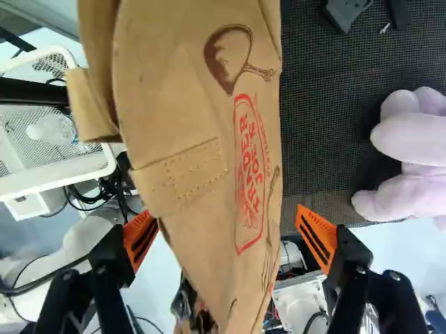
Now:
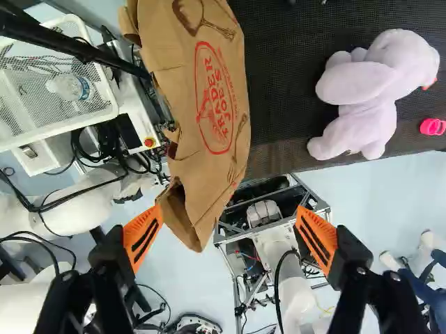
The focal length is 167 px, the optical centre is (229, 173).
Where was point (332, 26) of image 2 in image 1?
[393, 59]
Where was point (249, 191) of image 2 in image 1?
hidden
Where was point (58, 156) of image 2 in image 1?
[48, 201]
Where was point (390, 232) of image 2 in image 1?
[419, 269]
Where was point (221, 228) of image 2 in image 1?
hidden
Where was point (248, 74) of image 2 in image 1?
[282, 114]
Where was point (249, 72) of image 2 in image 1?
[284, 112]
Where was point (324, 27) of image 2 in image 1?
[382, 60]
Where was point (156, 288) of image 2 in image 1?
[155, 322]
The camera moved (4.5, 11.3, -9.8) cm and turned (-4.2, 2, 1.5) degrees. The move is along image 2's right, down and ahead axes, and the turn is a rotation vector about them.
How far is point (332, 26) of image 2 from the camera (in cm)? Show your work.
In image 1: (393, 59)
Lens distortion: too large to triangulate
Depth ≈ 40.3 cm
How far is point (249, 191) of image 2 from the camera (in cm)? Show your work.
In image 1: hidden, so can't triangulate
Depth ≈ 105.2 cm
